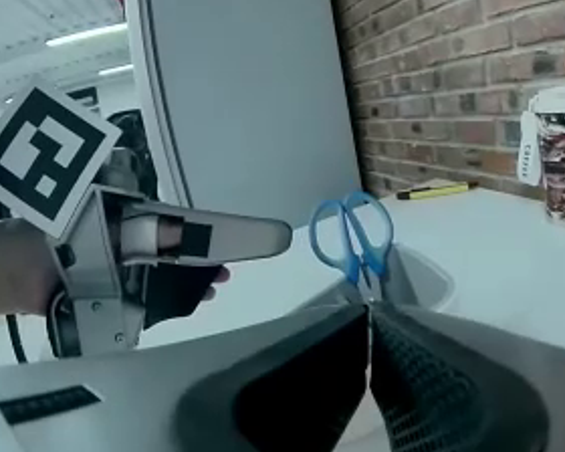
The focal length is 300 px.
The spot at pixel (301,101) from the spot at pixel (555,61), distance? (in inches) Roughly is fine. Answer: 24 in
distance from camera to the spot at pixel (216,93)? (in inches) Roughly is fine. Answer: 28 in
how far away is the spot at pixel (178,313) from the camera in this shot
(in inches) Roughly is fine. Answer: 10 in
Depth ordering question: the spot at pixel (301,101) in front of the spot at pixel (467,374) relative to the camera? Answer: No
